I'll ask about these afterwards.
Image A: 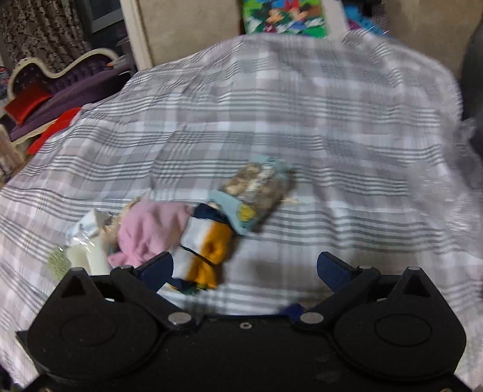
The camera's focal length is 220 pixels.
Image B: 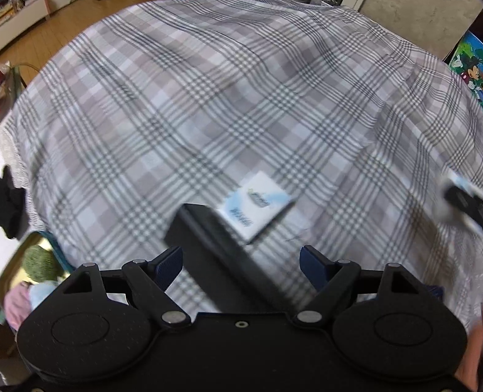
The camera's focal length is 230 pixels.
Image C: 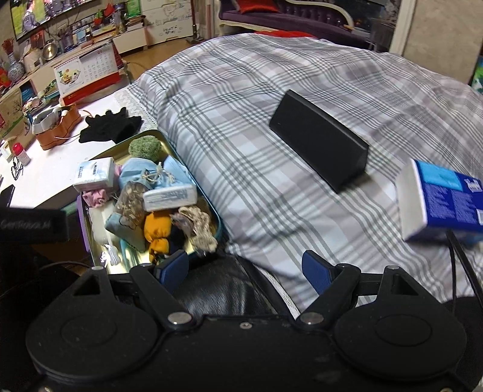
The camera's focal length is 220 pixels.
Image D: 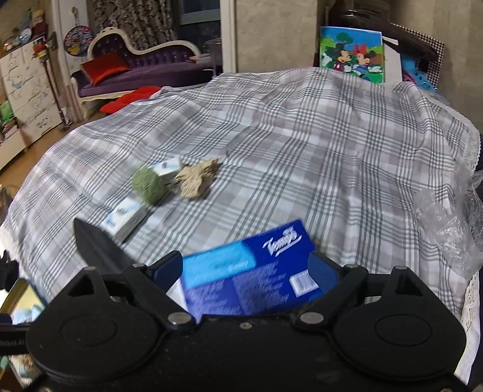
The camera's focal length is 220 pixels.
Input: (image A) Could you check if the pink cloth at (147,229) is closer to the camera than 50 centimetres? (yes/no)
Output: yes
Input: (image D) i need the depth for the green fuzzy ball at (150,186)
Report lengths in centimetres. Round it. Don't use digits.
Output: thirty-five centimetres
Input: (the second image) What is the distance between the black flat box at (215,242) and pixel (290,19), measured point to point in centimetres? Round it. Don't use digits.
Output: forty-seven centimetres
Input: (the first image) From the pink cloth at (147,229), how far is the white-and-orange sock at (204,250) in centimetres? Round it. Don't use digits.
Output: seven centimetres
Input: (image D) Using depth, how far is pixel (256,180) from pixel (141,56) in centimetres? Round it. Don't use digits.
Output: two hundred fifteen centimetres
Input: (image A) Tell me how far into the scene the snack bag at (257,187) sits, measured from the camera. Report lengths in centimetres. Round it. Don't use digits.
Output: twenty-six centimetres
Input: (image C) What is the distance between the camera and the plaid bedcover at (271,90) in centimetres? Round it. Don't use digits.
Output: forty-six centimetres
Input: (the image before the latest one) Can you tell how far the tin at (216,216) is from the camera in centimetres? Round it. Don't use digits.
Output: thirty-three centimetres
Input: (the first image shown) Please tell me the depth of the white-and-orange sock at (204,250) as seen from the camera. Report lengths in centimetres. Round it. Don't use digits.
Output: twenty-one centimetres
